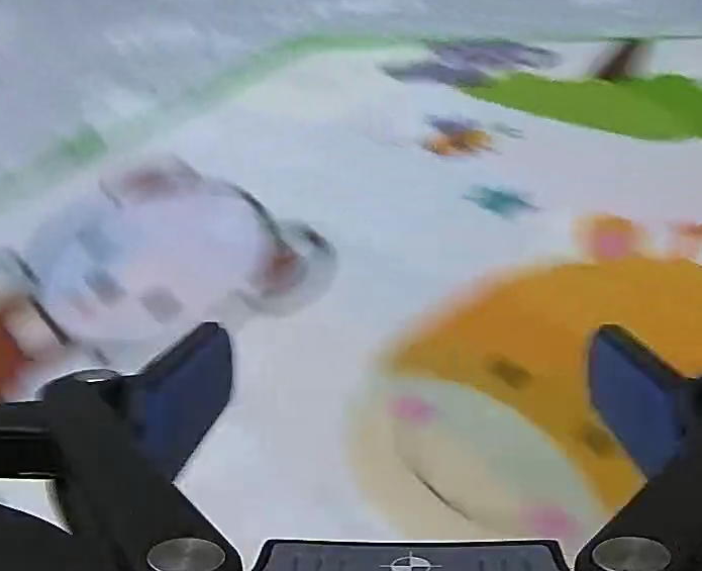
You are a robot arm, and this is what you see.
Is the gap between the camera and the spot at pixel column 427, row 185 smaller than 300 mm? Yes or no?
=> no
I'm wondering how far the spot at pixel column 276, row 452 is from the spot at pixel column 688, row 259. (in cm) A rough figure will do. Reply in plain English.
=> The actual distance between the spot at pixel column 688, row 259 and the spot at pixel column 276, row 452 is close to 27 cm.
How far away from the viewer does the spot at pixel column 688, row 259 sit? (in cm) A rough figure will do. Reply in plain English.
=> The distance between the lens and the spot at pixel column 688, row 259 is 43 cm.
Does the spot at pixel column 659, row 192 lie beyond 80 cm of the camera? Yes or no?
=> no
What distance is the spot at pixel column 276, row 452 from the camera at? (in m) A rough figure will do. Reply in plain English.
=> The distance between the lens and the spot at pixel column 276, row 452 is 0.35 m.
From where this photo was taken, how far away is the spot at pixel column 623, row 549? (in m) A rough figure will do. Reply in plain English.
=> The spot at pixel column 623, row 549 lies at roughly 0.07 m from the camera.
